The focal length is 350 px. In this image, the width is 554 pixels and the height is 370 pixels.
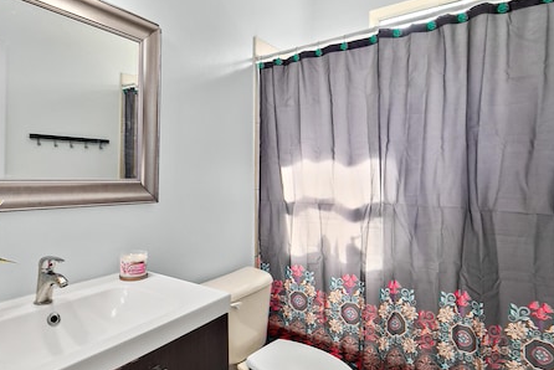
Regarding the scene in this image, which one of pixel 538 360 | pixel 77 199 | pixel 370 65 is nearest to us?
pixel 77 199

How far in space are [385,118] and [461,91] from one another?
31 centimetres

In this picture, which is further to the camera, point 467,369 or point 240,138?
point 240,138

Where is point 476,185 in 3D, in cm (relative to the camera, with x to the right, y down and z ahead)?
(79, 0, 151)

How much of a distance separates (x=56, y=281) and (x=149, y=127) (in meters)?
0.67

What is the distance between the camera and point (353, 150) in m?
1.76

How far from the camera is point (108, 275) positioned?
4.10 feet

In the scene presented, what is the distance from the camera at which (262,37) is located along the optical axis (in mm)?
2066

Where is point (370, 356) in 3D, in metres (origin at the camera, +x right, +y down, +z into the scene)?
(0.42, 0.80, 1.71)

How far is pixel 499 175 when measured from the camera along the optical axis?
4.82 feet

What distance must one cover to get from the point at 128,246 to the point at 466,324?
139 centimetres

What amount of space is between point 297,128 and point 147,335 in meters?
1.34

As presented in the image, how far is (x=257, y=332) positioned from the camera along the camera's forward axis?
1675mm

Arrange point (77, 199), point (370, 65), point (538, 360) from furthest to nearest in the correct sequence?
point (370, 65) > point (538, 360) > point (77, 199)

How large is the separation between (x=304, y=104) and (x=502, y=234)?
104 cm

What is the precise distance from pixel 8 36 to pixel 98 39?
11.7 inches

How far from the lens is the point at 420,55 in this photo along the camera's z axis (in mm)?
1610

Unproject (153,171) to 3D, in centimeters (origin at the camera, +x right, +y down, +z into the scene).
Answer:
(-51, -5, 138)

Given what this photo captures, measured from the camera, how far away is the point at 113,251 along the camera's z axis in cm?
127

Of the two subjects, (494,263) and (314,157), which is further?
(314,157)

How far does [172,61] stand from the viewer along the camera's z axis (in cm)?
148

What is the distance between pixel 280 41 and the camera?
7.30 feet

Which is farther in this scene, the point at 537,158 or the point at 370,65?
the point at 370,65
